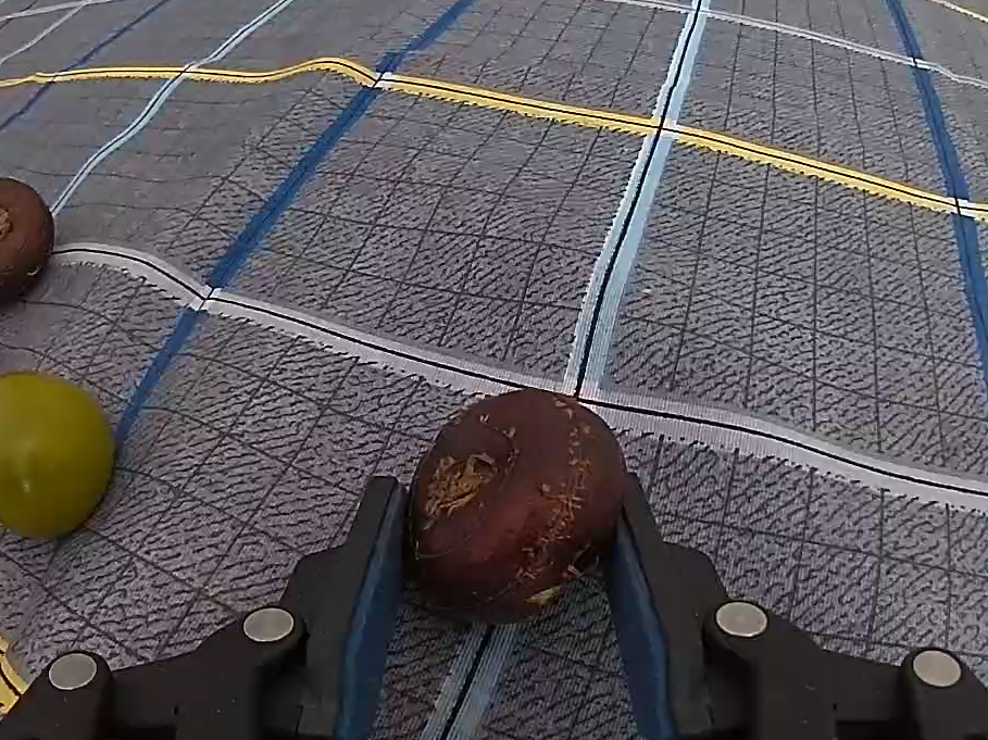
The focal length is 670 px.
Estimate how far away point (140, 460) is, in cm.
13.8
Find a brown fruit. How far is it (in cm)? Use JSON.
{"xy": [521, 483], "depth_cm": 10.3}
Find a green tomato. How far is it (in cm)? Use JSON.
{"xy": [38, 439], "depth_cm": 11.3}
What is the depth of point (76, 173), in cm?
22.0
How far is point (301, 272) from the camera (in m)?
0.174
